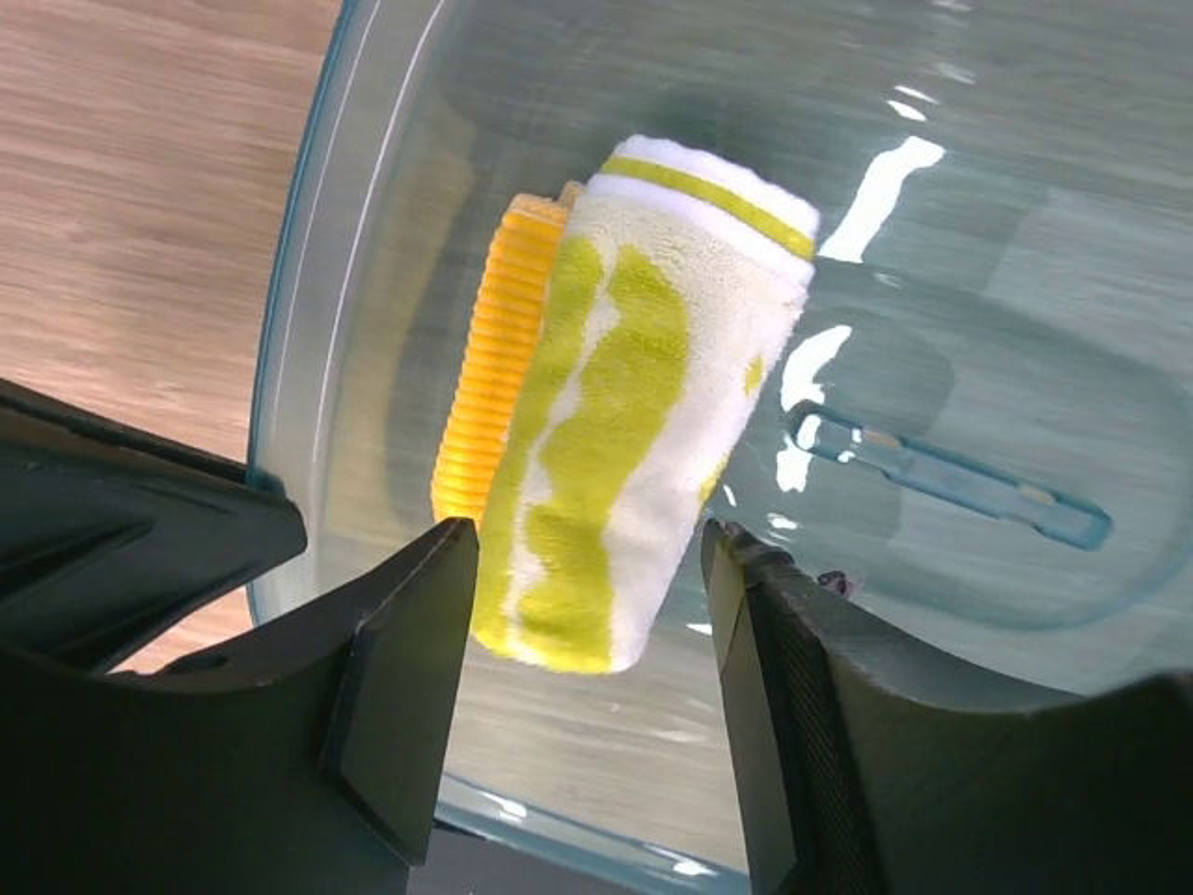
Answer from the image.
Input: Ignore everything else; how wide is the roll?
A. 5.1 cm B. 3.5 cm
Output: A. 5.1 cm
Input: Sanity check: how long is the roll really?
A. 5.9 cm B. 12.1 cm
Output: B. 12.1 cm
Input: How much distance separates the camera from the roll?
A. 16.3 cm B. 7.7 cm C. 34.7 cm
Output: A. 16.3 cm
